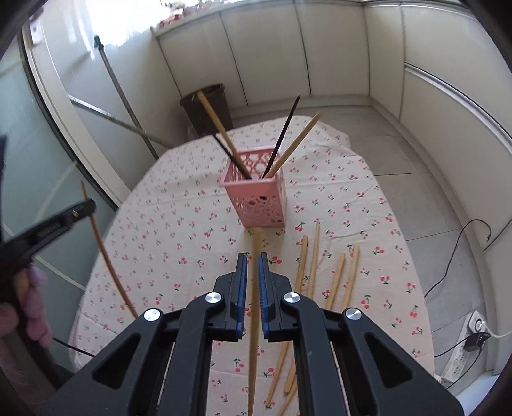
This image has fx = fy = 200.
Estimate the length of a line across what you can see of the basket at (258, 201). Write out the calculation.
True span ≈ 11.7 cm
Edges: (247, 150), (258, 226)
Span in pixels = √((258 − 247)² + (226 − 150)²) = 77 px
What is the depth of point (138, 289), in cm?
28.8
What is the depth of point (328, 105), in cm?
107.8
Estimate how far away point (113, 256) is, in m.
0.353
